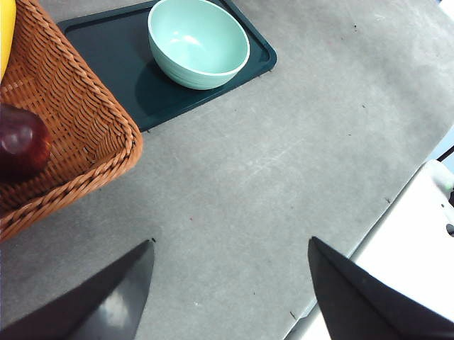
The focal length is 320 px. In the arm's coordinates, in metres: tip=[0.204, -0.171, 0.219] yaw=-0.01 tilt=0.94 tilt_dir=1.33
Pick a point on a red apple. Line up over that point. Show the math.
Red apple: at (24, 134)
Going straight down, the gripper lands at: (166, 316)
Error right in the image: about -0.128 m
Error up in the image: about 0.113 m
Image right, in the arm's axes = (cos(yaw), sin(yaw)) = (cos(-0.01), sin(-0.01)) = (1.000, -0.010)
Image up, in the arm's axes = (-sin(yaw), cos(yaw)) = (0.010, 1.000)
Move = error right * image right + error up * image up = -0.128 * (1.000, -0.010) + 0.113 * (0.010, 1.000) = (-0.127, 0.114) m
Goal = tip + move = (0.204, -0.171) + (-0.127, 0.114) = (0.077, -0.057) m
Length of the move = sqrt((-0.127)^2 + 0.114^2) = 0.171 m
Lined up before the move (within 0.02 m)? 0.171 >= 0.02, so no
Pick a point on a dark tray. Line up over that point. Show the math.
Dark tray: at (111, 39)
Going straight down, the gripper lands at: (166, 316)
Error right in the image: about -0.101 m
Error up in the image: about 0.305 m
Image right, in the arm's axes = (cos(yaw), sin(yaw)) = (cos(-0.01), sin(-0.01)) = (1.000, -0.010)
Image up, in the arm's axes = (-sin(yaw), cos(yaw)) = (0.010, 1.000)
Move = error right * image right + error up * image up = -0.101 * (1.000, -0.010) + 0.305 * (0.010, 1.000) = (-0.098, 0.306) m
Goal = tip + move = (0.204, -0.171) + (-0.098, 0.306) = (0.106, 0.135) m
Length of the move = sqrt((-0.098)^2 + 0.306^2) = 0.321 m
Lined up before the move (within 0.02 m)? 0.321 >= 0.02, so no
